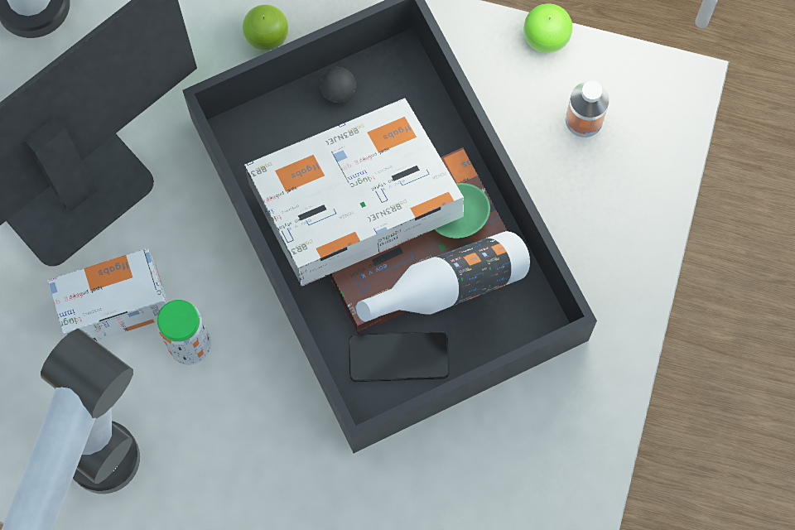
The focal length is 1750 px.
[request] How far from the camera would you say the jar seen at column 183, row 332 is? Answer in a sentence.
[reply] Its depth is about 8 ft.
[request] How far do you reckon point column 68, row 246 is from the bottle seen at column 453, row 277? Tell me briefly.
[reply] Around 2 ft, point to point.
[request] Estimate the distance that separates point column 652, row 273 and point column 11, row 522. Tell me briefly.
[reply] About 3 ft.
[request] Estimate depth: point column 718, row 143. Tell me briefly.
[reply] Depth: 12 ft.
